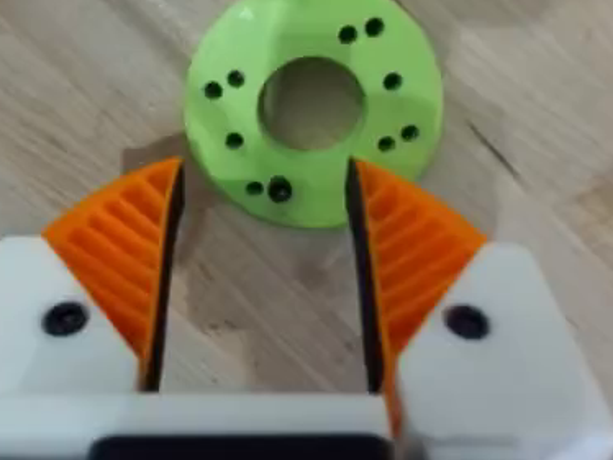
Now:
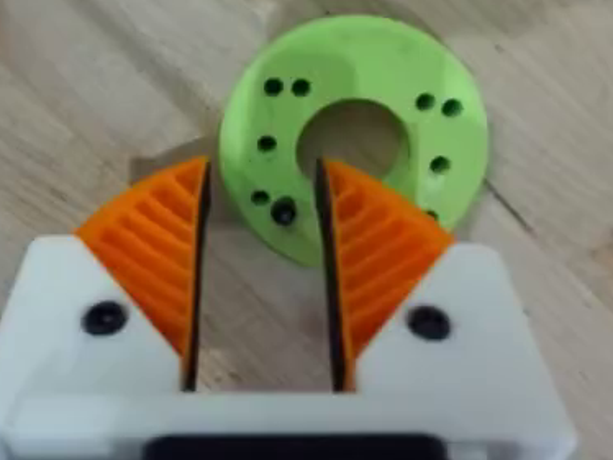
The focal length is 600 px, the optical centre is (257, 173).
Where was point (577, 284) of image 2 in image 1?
[565, 229]
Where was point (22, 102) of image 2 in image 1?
[20, 52]
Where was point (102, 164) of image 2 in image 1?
[98, 113]
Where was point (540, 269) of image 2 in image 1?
[527, 214]
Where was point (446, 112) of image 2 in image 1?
moved
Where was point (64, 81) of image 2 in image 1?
[61, 30]
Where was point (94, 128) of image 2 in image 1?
[90, 77]
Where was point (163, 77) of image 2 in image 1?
[156, 26]
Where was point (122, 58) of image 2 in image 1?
[116, 7]
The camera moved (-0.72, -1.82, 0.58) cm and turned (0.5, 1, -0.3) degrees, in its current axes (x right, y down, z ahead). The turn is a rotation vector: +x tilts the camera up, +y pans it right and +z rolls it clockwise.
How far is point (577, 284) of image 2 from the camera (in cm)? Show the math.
Same point in image 1: (565, 229)
Lens distortion: small
With the camera's turn undone = (565, 229) rotated by (-0.5, -1, 0.3) degrees = (552, 235)
Disparity in y = 235 - 284 = -49 px
Pixels from centre = 235 - 173 = 62 px
Depth = (focal length * move down - pixels from centre * move ahead) / disparity = (600 * (-1.82) - 62 * 0.58) / (-49) = (-1092 - 35.96) / (-49) = -1127.96 / (-49) = 23.0 cm
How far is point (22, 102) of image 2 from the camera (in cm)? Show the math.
Same point in image 1: (20, 52)
Lens distortion: small
With the camera's turn undone = (20, 52) rotated by (-0.5, -1, 0.3) degrees = (9, 55)
Disparity in y = 55 - 102 = -47 px
Pixels from centre = 55 - 173 = -118 px
Depth = (focal length * move down - pixels from centre * move ahead) / disparity = (600 * (-1.82) - (-118) * 0.58) / (-47) = (-1092 - (-68.44)) / (-47) = -1023.56 / (-47) = 21.8 cm
